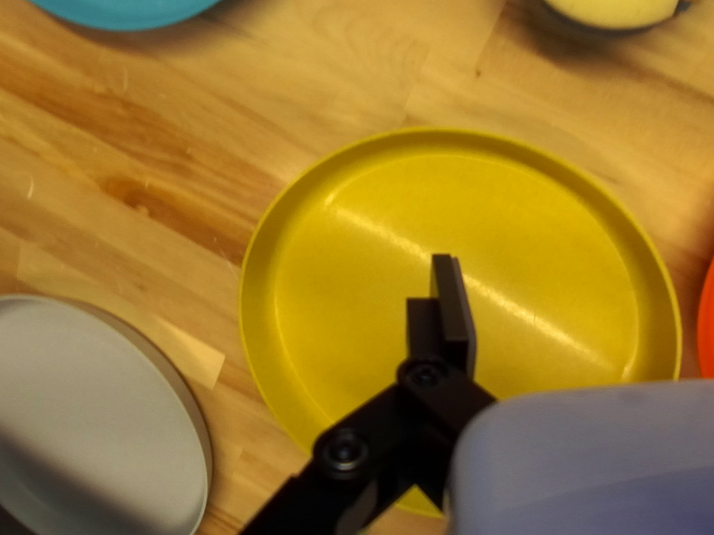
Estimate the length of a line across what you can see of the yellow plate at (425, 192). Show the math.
Physical span ~ 23.4 cm
Opposite edges: (240, 313), (643, 233)
Span in the image = sqrt((643 - 240)**2 + (313 - 233)**2) = 411 px
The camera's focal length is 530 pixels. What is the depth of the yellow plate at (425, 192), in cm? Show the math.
Depth = focal length * physical span / span in the image = 530 * 23.4 / 411 = 30.2 cm
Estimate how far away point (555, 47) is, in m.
0.26
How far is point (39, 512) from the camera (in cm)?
46.8
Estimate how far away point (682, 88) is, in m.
0.25
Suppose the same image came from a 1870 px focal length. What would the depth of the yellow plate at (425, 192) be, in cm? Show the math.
Depth = focal length * physical span / span in the image = 1870 * 23.4 / 411 = 106.5 cm
